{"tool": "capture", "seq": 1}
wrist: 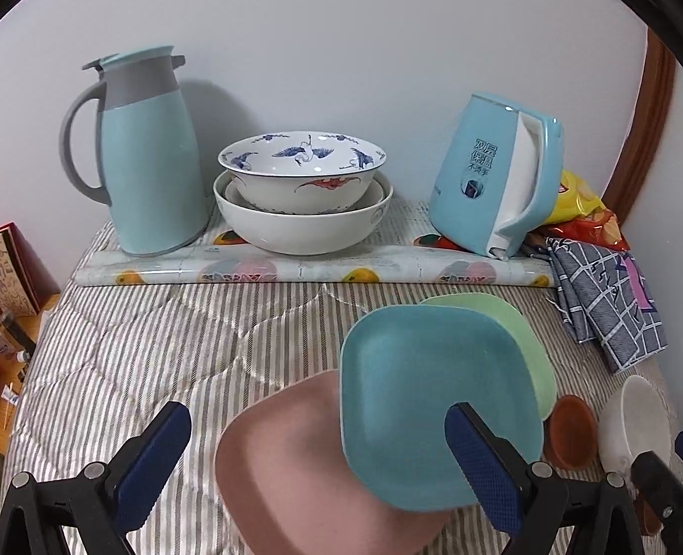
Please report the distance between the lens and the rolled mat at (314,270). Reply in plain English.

The depth of the rolled mat at (314,270) is 30.0 cm.

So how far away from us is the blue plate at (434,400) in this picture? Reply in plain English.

The distance from the camera to the blue plate at (434,400) comes out to 19.6 cm.

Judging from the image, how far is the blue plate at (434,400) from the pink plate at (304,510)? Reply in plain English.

The blue plate at (434,400) and the pink plate at (304,510) are 11.8 cm apart.

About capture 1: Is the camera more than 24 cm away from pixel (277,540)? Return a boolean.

False

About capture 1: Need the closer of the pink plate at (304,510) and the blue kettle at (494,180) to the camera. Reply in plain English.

Comparing the pink plate at (304,510) and the blue kettle at (494,180), the smaller distance from the camera belongs to the pink plate.

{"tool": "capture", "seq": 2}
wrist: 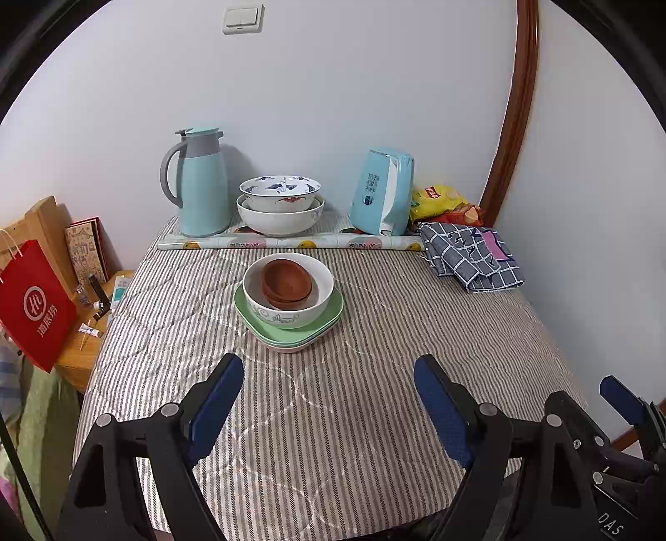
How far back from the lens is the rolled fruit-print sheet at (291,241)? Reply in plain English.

The depth of the rolled fruit-print sheet at (291,241) is 51.4 cm.

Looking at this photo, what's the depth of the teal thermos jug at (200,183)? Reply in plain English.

The distance from the camera to the teal thermos jug at (200,183) is 44.8 cm.

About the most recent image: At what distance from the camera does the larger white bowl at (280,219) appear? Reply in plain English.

The camera sees the larger white bowl at (280,219) at a depth of 47.4 cm.

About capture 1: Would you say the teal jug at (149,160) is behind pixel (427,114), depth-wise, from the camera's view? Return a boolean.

False

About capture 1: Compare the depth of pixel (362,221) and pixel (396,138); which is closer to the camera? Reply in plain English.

For pixel (362,221) versus pixel (396,138), closer to the camera is pixel (362,221).

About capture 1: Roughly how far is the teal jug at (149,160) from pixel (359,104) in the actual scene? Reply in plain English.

The segment joining the teal jug at (149,160) and pixel (359,104) has a length of 27.4 cm.

